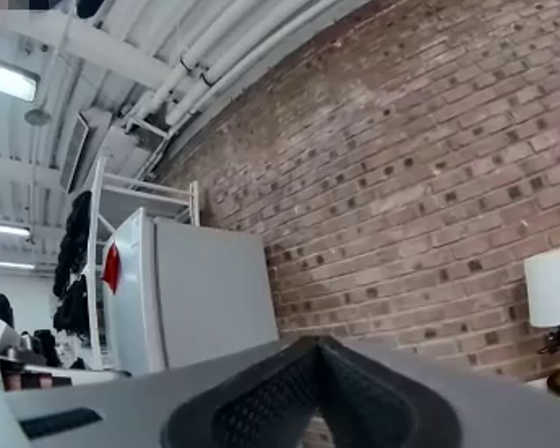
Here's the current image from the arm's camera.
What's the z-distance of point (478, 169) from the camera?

approximately 62.1 centimeters

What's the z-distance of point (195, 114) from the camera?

approximately 190.3 centimeters

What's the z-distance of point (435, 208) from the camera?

approximately 70.6 centimeters

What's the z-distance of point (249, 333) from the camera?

approximately 88.6 centimeters

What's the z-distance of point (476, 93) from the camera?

approximately 62.7 centimeters

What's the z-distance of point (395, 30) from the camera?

approximately 85.8 centimeters

